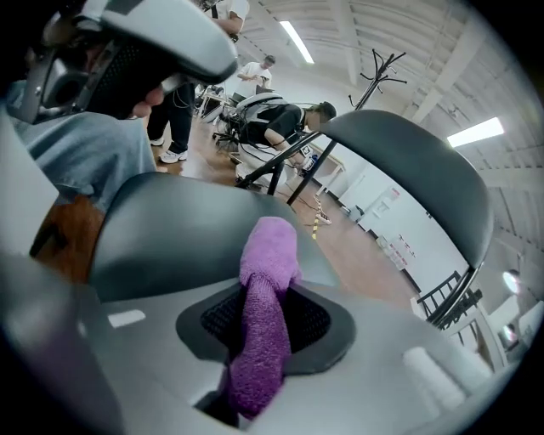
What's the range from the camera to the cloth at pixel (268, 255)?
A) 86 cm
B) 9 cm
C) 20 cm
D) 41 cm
B)
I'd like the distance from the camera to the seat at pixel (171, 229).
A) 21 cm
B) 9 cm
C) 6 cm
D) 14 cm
D)
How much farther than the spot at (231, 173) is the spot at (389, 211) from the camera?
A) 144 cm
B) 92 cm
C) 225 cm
B)
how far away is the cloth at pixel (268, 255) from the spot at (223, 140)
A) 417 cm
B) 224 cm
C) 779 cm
B)
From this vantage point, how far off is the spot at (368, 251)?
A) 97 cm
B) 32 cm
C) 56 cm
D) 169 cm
D)
